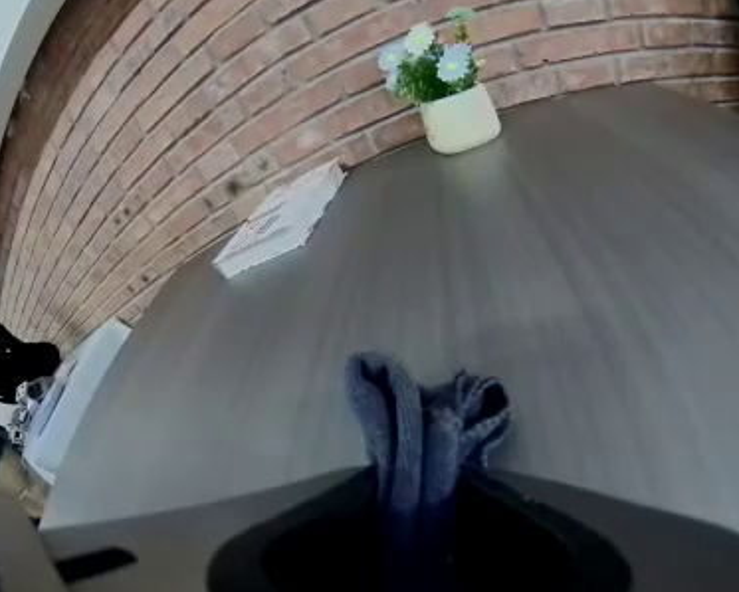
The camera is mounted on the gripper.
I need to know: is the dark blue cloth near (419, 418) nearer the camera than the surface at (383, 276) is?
Yes
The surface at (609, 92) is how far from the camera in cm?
About 36.0 centimeters
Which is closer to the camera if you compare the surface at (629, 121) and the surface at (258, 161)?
The surface at (629, 121)
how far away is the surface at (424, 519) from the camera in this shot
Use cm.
About 8.2 centimeters
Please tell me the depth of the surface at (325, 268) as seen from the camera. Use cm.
About 33.2 centimeters
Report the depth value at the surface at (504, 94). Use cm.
About 44.3 centimeters
